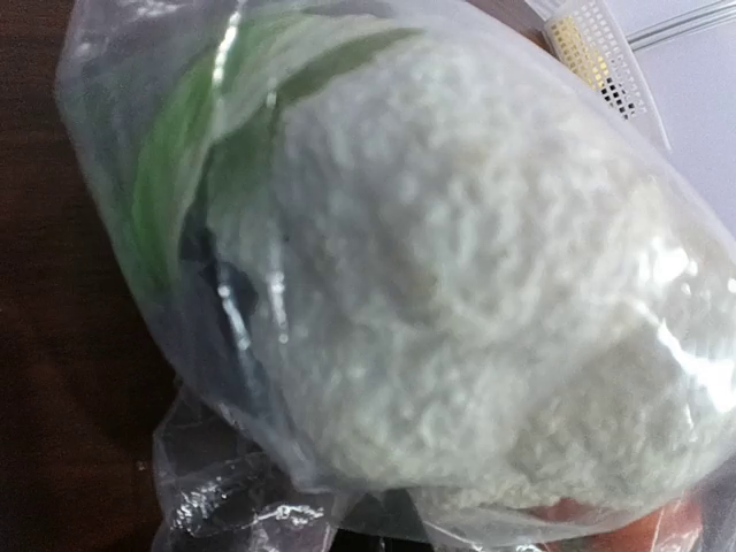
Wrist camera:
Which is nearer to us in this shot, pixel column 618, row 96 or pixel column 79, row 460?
pixel column 79, row 460
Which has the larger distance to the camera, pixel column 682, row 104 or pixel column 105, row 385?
pixel column 682, row 104
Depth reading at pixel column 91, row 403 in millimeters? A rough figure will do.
73
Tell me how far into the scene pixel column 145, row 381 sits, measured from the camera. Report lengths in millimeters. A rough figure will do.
84
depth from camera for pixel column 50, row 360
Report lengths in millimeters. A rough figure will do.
68
